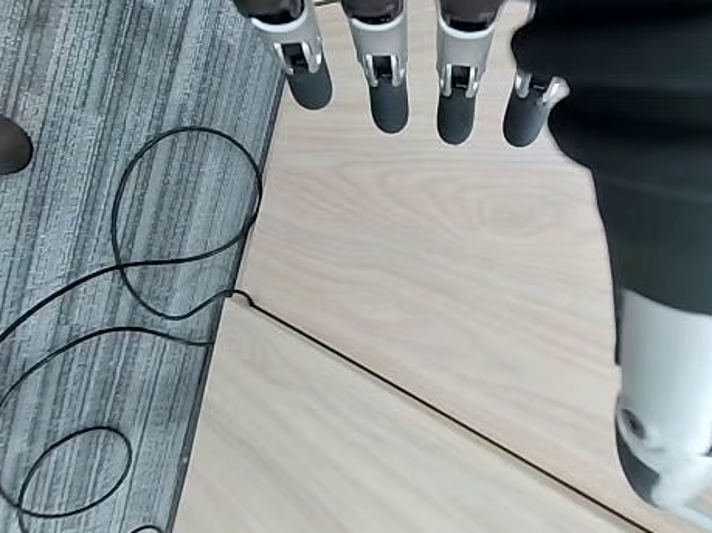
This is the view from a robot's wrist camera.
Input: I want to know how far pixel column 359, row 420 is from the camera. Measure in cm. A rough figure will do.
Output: 52 cm
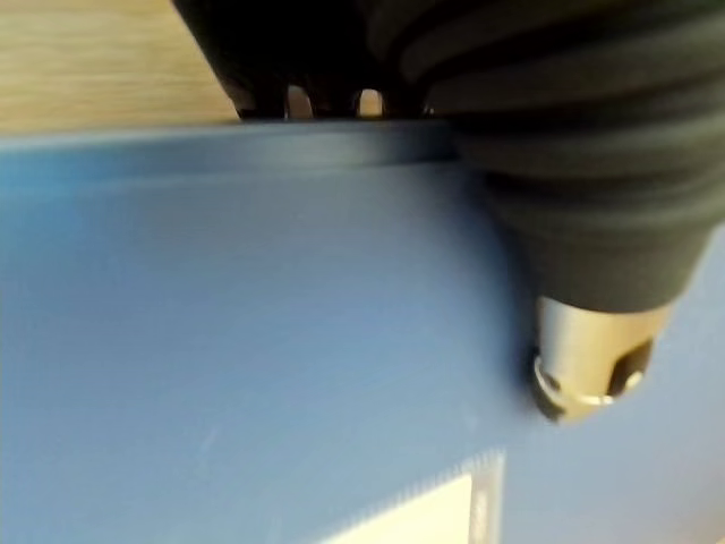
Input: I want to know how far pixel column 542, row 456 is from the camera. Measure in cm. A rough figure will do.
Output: 10 cm
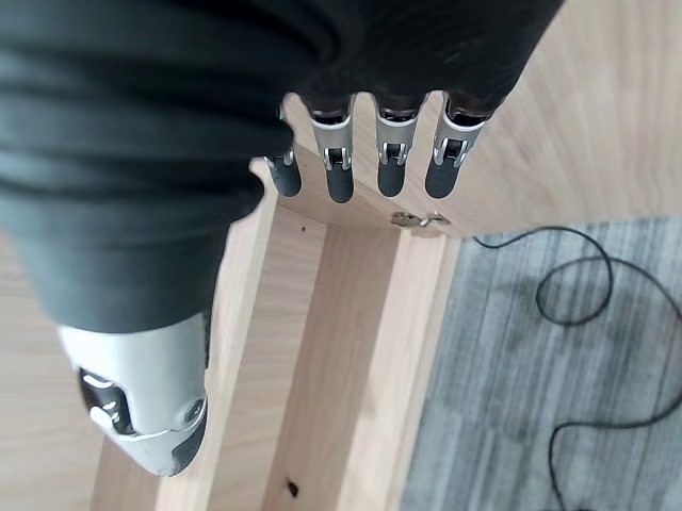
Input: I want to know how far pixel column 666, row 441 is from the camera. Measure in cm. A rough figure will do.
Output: 45 cm
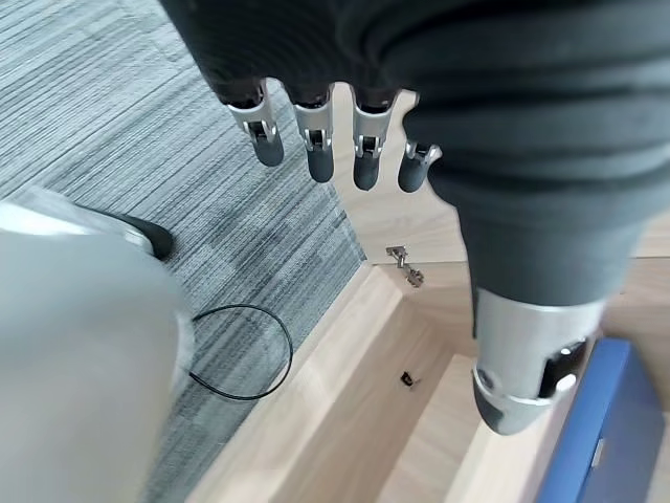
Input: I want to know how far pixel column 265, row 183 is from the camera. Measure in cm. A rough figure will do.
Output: 67 cm
